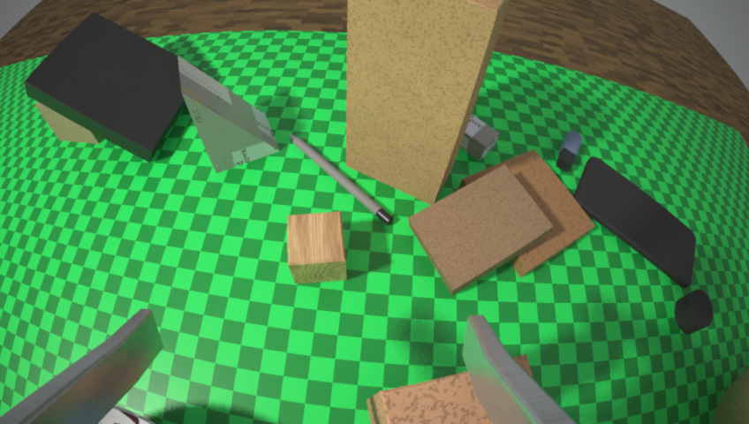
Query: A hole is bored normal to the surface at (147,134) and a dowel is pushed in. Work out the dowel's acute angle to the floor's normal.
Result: 34 degrees
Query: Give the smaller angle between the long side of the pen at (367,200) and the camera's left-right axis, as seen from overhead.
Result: 44 degrees
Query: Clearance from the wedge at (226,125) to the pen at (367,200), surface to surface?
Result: 13 mm
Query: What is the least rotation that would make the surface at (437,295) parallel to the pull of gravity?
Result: 90 degrees
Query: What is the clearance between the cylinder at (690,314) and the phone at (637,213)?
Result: 10 mm
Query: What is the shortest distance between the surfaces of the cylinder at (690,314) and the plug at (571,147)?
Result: 170 mm
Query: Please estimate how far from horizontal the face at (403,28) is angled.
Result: 90 degrees
